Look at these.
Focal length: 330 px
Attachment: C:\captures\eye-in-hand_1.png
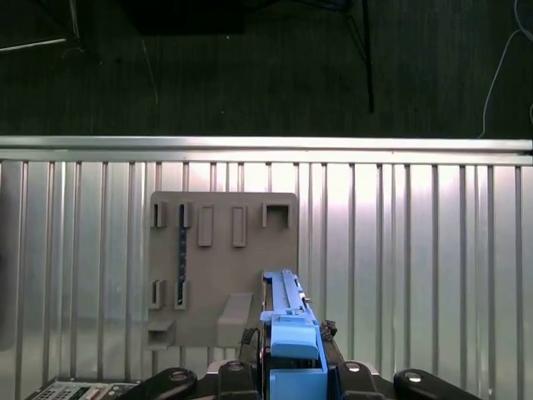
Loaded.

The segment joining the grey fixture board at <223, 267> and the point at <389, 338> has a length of 25.5 centimetres.
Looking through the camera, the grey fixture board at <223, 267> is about 45.6 centimetres away.
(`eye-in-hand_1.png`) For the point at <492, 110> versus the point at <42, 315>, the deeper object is the point at <492, 110>.
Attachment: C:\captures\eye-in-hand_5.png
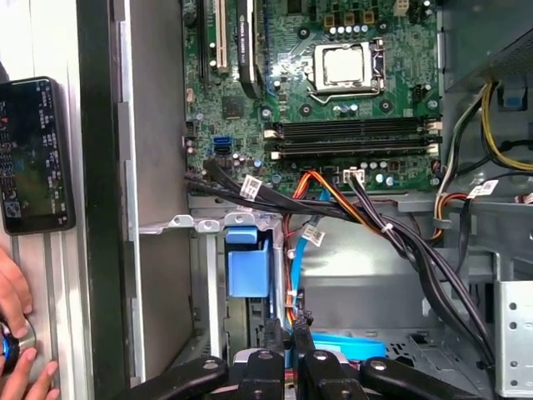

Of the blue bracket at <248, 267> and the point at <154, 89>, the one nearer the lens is the blue bracket at <248, 267>.
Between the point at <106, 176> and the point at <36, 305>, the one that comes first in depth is the point at <106, 176>.
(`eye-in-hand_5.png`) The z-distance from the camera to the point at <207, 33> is 32.3 centimetres.
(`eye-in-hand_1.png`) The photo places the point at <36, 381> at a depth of 46.5 centimetres.
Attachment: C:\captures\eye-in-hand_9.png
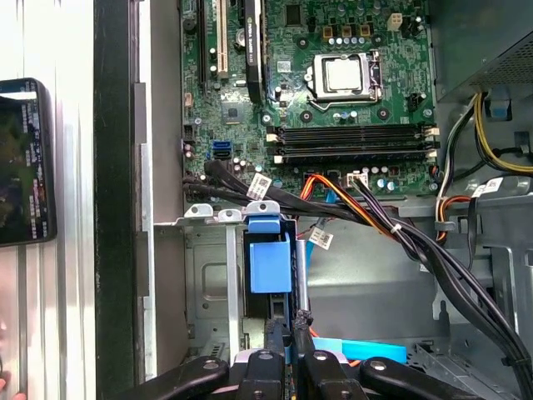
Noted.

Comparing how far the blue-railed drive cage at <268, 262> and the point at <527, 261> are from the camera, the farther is the point at <527, 261>.
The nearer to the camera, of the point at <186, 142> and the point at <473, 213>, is the point at <473, 213>.
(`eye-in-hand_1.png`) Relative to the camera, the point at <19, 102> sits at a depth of 130.0 centimetres.
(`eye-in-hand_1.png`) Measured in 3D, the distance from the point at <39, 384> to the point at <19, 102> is 125.7 centimetres.
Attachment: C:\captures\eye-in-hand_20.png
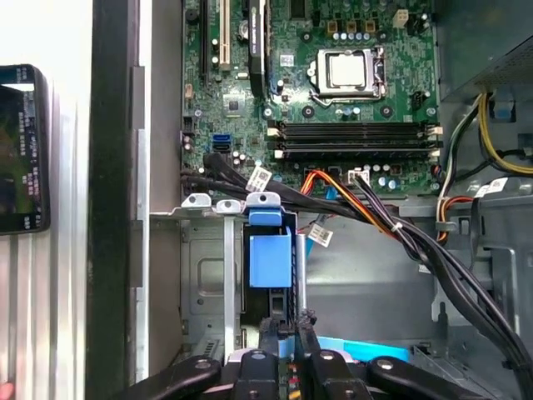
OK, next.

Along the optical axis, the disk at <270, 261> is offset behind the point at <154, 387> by 7.5 centimetres.
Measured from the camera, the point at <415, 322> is 32.0 centimetres away.
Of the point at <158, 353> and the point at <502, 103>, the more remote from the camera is the point at <502, 103>.
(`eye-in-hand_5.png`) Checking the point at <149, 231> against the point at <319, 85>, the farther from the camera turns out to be the point at <319, 85>.
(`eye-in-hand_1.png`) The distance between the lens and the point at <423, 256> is 46.4 centimetres.
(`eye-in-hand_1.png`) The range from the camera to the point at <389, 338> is 46.2 centimetres.
